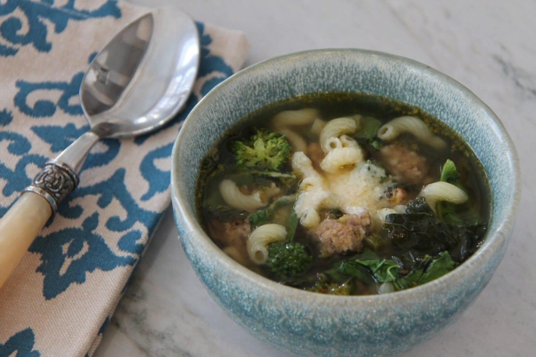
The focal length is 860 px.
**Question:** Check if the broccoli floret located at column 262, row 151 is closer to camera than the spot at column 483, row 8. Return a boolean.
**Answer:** true

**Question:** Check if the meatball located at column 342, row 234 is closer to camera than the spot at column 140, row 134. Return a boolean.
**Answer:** true

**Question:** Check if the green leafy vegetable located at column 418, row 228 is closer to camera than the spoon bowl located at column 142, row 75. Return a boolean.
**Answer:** true

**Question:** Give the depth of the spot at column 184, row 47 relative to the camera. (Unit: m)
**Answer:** around 0.436 metres

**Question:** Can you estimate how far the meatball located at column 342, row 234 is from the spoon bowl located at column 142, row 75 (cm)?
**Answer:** around 15.7 centimetres

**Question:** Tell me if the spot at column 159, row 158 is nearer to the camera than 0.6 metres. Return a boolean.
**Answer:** true

